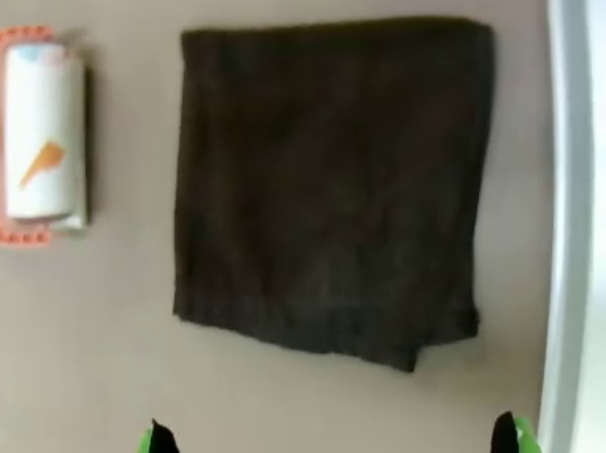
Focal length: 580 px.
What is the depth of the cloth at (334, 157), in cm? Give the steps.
Actual size ~ 16.8 cm
Edges: (327, 352), (339, 23)
Apparent size = sqrt((339 - 327)**2 + (352 - 23)**2) = 329 px
Depth = focal length * actual size / apparent size = 580 * 16.8 / 329 = 29.6 cm
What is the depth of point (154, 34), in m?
0.33
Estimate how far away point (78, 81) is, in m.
0.33
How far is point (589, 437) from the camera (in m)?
0.25
